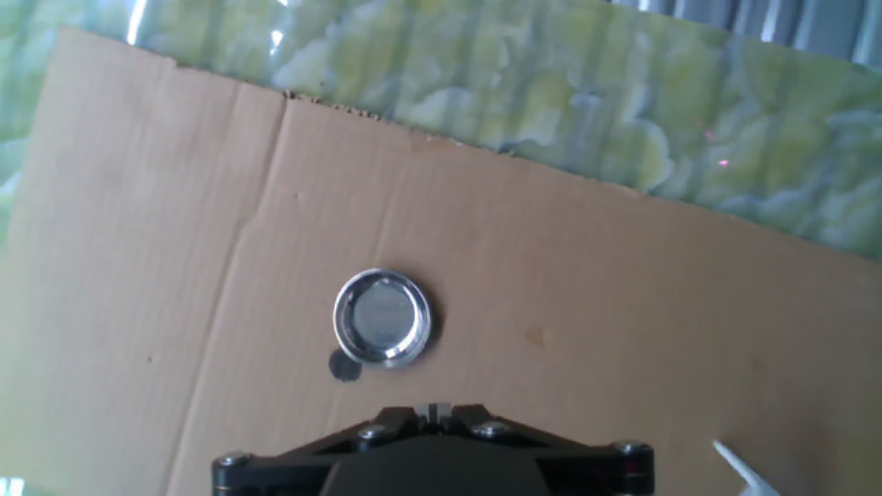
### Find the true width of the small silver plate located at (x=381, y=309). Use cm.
6.1 cm.

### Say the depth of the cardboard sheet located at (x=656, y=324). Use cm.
39.1 cm.

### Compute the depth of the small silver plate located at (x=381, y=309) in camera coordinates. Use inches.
15.5 in.

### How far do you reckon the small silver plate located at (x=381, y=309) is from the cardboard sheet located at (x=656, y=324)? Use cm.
17.3 cm.

